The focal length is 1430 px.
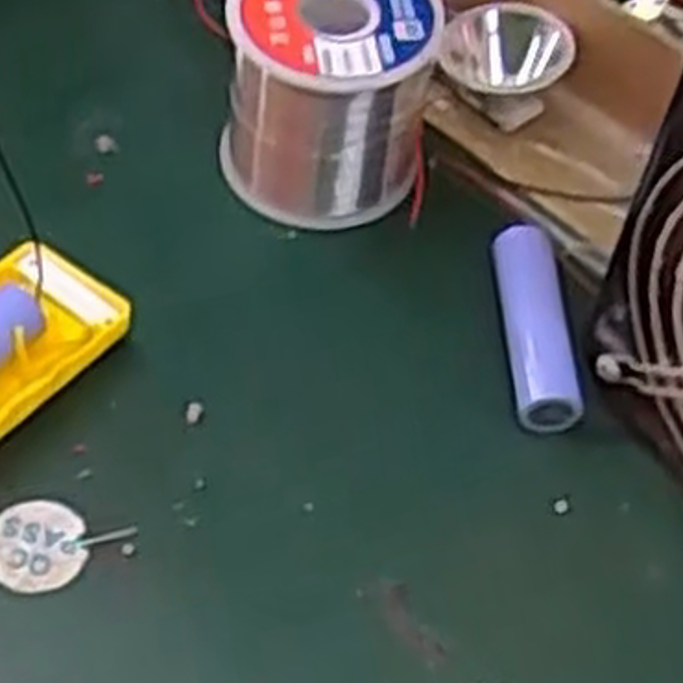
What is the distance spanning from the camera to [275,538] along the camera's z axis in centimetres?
39.4

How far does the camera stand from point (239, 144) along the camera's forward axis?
46.3cm

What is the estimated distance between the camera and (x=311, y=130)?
0.433 meters

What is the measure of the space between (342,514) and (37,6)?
0.237 m

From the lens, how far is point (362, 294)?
450 millimetres

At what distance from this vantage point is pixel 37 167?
0.470 metres

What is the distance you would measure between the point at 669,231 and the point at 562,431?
0.259 ft

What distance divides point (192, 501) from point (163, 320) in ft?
0.226

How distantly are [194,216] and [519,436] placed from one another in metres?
0.129

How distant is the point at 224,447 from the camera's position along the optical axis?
1.346 ft

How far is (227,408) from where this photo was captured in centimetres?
41.9

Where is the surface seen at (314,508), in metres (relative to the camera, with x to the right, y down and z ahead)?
(-0.008, 0.046, 0.400)

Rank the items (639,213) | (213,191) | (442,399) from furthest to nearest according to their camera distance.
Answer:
1. (213,191)
2. (442,399)
3. (639,213)

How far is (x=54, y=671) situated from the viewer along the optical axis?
36.6cm

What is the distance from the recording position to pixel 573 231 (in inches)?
18.39

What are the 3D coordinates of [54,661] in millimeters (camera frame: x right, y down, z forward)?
(-73, 81, 367)

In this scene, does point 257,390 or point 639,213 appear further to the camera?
point 257,390

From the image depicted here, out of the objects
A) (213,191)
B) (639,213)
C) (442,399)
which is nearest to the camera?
(639,213)

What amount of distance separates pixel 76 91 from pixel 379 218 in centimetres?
11.8

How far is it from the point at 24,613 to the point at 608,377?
0.174 meters

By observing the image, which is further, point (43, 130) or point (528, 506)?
point (43, 130)

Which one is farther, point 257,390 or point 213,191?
point 213,191

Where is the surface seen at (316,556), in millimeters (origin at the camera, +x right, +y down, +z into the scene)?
(-7, 58, 391)
